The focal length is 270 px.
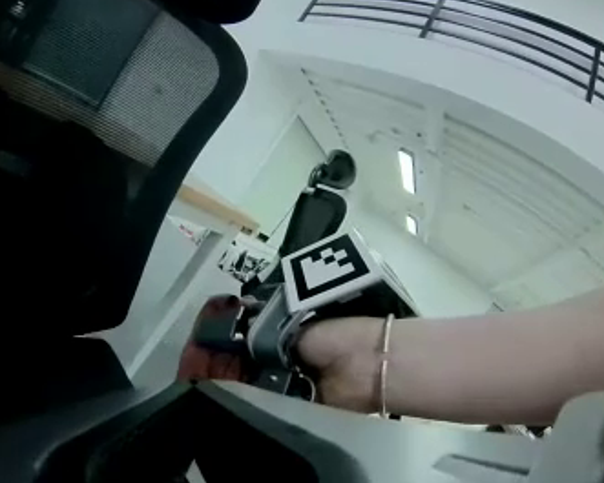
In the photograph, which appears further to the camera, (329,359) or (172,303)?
(172,303)

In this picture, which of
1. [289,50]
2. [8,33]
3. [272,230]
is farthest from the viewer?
[272,230]

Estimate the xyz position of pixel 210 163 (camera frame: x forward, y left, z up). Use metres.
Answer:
(3.191, 1.057, 0.978)

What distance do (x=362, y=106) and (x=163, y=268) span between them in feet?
10.167

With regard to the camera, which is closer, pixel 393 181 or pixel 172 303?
pixel 172 303

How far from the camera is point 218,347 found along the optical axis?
0.760 feet

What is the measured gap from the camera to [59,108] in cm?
20.9

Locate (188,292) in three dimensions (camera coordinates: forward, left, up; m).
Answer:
(0.741, 0.317, -0.150)

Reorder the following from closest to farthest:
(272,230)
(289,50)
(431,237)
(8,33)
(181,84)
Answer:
(8,33) → (181,84) → (289,50) → (272,230) → (431,237)

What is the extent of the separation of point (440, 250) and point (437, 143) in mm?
3275

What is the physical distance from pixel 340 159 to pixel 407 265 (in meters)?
5.339

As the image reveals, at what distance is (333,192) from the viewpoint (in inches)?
46.87

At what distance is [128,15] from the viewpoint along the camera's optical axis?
0.781 ft

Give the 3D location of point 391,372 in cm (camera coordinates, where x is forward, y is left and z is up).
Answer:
(14.8, -5.1, -6.8)

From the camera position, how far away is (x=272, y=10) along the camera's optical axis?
2.719 meters

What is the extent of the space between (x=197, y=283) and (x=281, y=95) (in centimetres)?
343.1

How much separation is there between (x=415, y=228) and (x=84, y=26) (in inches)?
250.27

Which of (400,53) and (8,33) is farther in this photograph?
(400,53)

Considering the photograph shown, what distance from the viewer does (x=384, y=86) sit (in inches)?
102.77

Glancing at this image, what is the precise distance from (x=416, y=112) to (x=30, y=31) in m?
3.390

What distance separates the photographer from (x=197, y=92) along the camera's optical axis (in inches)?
14.42

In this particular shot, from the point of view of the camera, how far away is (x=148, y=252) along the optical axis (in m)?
0.394

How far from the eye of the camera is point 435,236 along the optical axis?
5.730 meters
